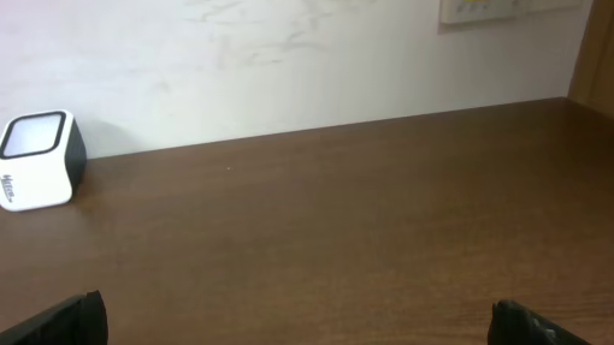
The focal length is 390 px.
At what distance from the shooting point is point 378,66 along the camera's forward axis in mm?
614

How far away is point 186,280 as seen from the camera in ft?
1.158

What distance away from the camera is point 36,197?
1.546ft

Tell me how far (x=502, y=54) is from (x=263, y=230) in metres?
0.495

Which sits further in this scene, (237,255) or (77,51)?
(77,51)

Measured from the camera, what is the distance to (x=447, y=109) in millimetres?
672

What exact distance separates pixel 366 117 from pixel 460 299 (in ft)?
1.271

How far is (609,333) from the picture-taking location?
284 millimetres

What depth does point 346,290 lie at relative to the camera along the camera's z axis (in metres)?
0.333

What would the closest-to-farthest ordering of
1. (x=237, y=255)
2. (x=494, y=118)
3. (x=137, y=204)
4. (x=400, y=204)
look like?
1. (x=237, y=255)
2. (x=400, y=204)
3. (x=137, y=204)
4. (x=494, y=118)

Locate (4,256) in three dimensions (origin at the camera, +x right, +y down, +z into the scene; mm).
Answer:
(-324, 90, 397)

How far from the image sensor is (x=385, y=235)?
1.292 ft

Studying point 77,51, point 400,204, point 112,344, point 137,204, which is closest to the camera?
point 112,344

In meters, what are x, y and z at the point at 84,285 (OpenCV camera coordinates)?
(-0.209, 0.107, 0.354)

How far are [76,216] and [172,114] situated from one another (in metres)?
0.209

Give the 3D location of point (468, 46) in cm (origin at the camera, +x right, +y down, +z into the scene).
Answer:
(25.3, -19.8, 62.5)

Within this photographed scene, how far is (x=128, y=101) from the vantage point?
57.0 centimetres

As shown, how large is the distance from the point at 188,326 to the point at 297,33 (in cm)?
42.6

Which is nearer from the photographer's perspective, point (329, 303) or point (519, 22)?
point (329, 303)

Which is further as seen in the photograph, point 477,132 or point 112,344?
point 477,132

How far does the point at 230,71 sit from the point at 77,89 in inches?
8.76

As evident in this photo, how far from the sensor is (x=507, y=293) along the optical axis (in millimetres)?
320

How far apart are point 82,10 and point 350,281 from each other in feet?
1.593
